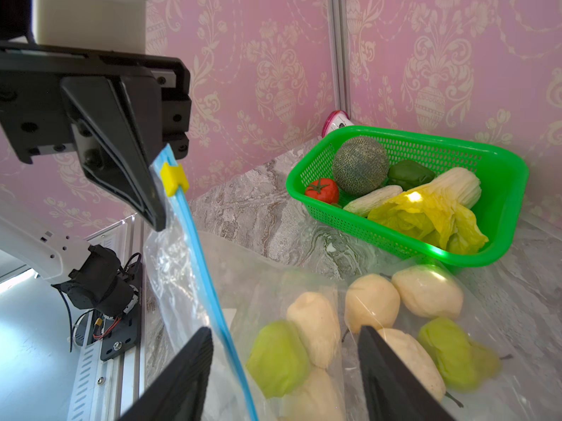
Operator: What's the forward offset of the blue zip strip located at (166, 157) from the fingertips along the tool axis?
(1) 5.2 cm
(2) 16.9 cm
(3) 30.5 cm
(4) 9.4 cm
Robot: (1) 5.2 cm
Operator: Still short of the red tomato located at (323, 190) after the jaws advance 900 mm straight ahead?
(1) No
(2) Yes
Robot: (1) No
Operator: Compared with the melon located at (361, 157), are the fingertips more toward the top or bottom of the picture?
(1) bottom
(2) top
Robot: (1) bottom
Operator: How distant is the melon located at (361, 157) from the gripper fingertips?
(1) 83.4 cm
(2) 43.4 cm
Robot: (2) 43.4 cm
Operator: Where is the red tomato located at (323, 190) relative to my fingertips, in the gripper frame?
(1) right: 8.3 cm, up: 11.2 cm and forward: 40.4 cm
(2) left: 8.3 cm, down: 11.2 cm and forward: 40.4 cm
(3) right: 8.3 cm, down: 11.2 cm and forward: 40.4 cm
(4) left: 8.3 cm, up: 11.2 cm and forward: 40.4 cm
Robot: (3) right: 8.3 cm, down: 11.2 cm and forward: 40.4 cm
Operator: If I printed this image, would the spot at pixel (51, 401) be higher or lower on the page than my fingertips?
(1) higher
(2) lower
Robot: (2) lower
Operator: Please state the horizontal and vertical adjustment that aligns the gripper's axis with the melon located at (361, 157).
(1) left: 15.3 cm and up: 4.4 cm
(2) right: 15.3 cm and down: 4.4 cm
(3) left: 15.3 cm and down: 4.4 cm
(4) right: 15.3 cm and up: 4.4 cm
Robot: (2) right: 15.3 cm and down: 4.4 cm
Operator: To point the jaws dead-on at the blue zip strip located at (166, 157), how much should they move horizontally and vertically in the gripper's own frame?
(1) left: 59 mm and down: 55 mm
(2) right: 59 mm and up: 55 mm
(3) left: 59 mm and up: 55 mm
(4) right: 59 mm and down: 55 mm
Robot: (3) left: 59 mm and up: 55 mm
